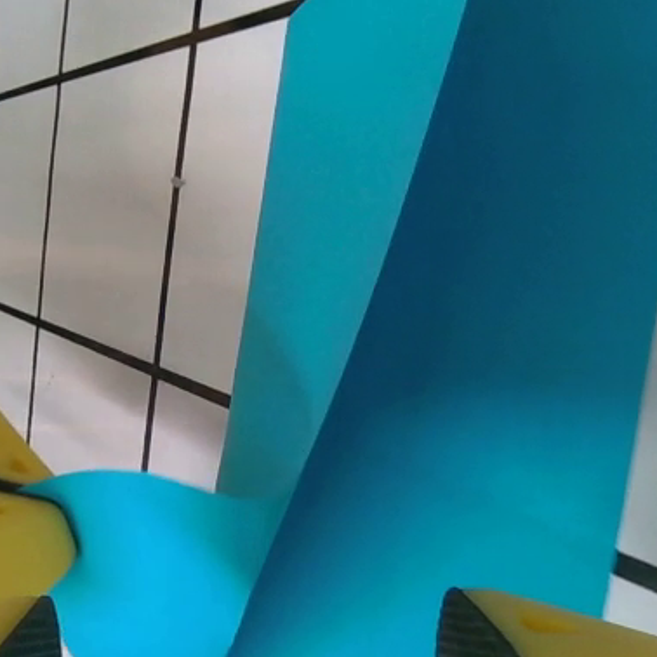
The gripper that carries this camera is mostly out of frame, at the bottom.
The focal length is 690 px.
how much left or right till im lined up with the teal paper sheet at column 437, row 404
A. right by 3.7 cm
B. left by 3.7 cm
A
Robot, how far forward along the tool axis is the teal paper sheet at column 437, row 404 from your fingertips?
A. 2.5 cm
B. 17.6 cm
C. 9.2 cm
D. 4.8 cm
D
